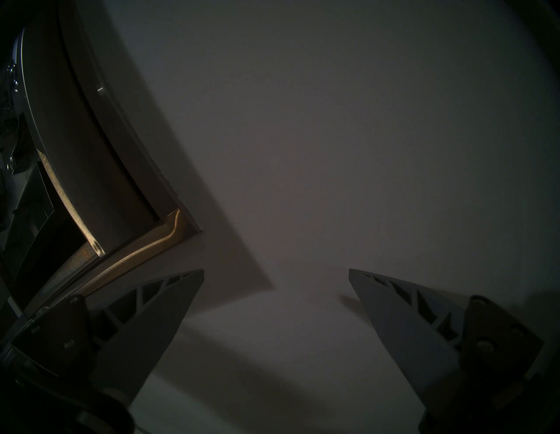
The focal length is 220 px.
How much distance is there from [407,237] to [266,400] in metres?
0.27

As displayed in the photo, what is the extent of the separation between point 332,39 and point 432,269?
7.29 inches

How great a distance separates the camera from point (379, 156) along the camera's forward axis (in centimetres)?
13.6

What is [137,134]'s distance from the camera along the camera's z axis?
14.5cm

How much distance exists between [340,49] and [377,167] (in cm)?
7.8

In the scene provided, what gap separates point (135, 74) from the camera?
0.425 feet

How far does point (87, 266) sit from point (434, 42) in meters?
0.28

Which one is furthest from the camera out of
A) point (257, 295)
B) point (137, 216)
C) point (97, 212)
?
point (257, 295)

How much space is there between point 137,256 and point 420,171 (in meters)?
0.23

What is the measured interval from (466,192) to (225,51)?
7.67 inches

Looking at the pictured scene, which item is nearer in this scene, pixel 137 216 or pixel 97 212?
pixel 97 212

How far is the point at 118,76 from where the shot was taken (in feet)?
0.43

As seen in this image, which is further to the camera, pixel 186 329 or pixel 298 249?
pixel 186 329

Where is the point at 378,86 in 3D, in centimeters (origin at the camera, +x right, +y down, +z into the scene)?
(6.4, -8.1, 12.2)

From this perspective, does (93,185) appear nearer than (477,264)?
Yes

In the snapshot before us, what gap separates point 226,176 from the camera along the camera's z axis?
150mm

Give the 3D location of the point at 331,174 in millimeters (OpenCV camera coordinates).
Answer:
(37, -28, 144)

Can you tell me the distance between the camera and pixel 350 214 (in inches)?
5.99

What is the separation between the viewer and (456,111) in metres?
0.12

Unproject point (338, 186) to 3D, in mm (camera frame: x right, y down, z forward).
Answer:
(43, -20, 146)

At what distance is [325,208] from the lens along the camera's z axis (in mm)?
153

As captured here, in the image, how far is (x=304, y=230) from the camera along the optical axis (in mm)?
160

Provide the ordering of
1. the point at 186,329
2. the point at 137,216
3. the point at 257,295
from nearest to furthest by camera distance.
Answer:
the point at 137,216, the point at 257,295, the point at 186,329
